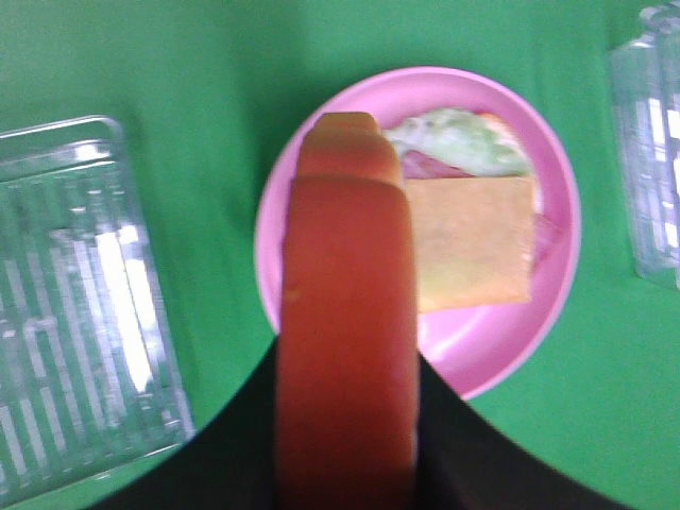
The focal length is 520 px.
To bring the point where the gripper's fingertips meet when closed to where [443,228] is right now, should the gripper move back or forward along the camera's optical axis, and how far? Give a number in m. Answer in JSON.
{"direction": "forward", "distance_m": 0.195}

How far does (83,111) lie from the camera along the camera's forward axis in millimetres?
287

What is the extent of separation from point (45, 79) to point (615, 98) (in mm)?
365

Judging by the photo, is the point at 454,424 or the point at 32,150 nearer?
the point at 454,424

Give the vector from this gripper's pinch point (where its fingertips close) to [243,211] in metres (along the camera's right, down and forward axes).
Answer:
(-0.056, -0.044, 0.193)

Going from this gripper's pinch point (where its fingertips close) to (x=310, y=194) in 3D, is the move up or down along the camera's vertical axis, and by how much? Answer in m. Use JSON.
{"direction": "up", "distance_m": 0.037}

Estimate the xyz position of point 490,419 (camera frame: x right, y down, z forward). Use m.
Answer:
(0.107, 0.132, 0.371)

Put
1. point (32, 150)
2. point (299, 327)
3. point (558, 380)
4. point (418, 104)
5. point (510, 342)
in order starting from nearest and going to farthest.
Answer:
point (299, 327) < point (32, 150) < point (418, 104) < point (510, 342) < point (558, 380)

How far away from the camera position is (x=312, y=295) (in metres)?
0.066

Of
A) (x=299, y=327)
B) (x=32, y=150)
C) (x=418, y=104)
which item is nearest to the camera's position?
(x=299, y=327)

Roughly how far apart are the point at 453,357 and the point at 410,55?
197mm

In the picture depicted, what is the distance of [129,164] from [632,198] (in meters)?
0.344

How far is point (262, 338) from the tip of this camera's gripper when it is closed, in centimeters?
20.9

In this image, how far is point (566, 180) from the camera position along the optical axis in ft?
1.096

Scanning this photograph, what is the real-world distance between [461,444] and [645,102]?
1.257ft

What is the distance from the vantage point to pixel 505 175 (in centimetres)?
32.7

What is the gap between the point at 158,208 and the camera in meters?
0.300

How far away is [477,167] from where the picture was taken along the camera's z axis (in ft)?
1.059

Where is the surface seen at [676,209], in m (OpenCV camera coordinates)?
(0.218, -0.014, 0.341)

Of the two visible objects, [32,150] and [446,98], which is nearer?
[32,150]

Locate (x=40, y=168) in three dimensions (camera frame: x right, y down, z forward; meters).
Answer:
(-0.158, -0.034, 0.282)

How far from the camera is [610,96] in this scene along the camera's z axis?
375mm

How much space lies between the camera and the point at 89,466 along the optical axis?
0.299m

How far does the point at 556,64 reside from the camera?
1.185 feet

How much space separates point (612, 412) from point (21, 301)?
40.8cm

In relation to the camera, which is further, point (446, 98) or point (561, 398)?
point (561, 398)

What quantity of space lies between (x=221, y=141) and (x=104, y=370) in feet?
0.477
